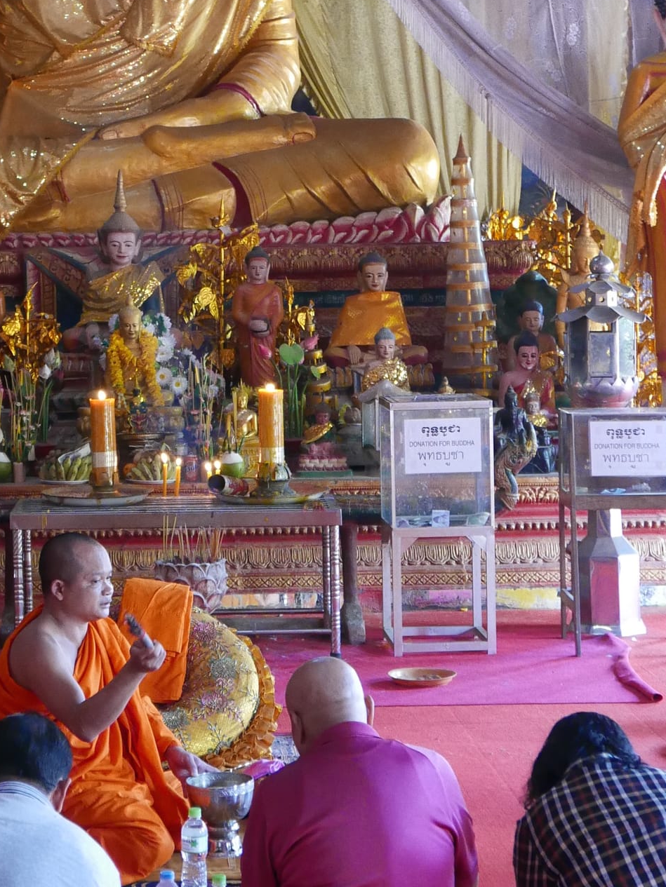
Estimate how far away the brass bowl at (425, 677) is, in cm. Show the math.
Edges: (386, 677), (455, 677)
True span ~ 23.8 cm
Span in pixels = 455 - 386 = 69 px
Focal length ~ 1870 px
Distance = focal length * true span / span in pixels = 1870 * 23.8 / 69 = 645.0 cm
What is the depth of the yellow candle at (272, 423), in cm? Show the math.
Edges: (269, 382), (272, 465)
True span ~ 31.5 cm
Span in pixels = sqrt((272 - 269)**2 + (465 - 382)**2) = 83 px
Distance = focal length * true span / span in pixels = 1870 * 31.5 / 83 = 709.7 cm
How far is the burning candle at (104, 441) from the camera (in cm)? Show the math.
Edges: (102, 388), (104, 494)
True span ~ 40.0 cm
Span in pixels = sqrt((104 - 102)**2 + (494 - 388)**2) = 106 px
Distance = focal length * true span / span in pixels = 1870 * 40.0 / 106 = 705.7 cm
